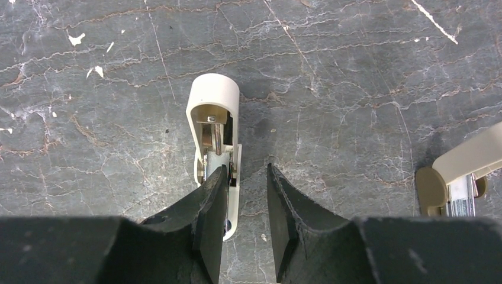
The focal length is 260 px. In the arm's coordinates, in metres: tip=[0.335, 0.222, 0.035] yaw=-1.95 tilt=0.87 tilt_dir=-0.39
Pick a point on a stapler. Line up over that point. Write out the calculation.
Stapler: pixel (213, 100)
Spot straight below the gripper: (246, 167)
Gap right in the picture ~ -0.014 m
Gap up in the picture ~ 0.034 m
Picture right, in the arm's axes = (cos(yaw), sin(yaw)) = (cos(-1.95), sin(-1.95)) = (-0.370, -0.929)
Picture up, in the arm's axes = (-sin(yaw), cos(yaw)) = (0.929, -0.370)
Move = gap right * picture right + gap up * picture up = -0.014 * (-0.370, -0.929) + 0.034 * (0.929, -0.370) = (0.037, 0.000) m
New position = tip + move = (0.335, 0.222) + (0.037, 0.000) = (0.372, 0.222) m
Length of the move = sqrt(0.037**2 + 0.000**2) = 0.037 m
Lined up before moving (within 0.02 m)? 0.037 >= 0.02, so no
